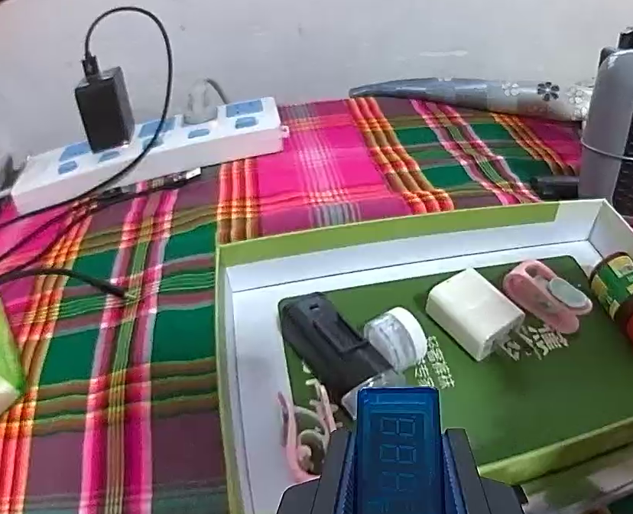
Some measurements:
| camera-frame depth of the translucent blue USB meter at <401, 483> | 10.0 cm |
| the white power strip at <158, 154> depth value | 37.5 cm |
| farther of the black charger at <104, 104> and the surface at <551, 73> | the surface at <551, 73> |
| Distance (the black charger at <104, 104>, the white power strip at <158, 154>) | 6.8 cm |
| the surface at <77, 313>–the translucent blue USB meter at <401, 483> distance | 24.0 cm |
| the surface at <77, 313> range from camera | 26.8 cm |
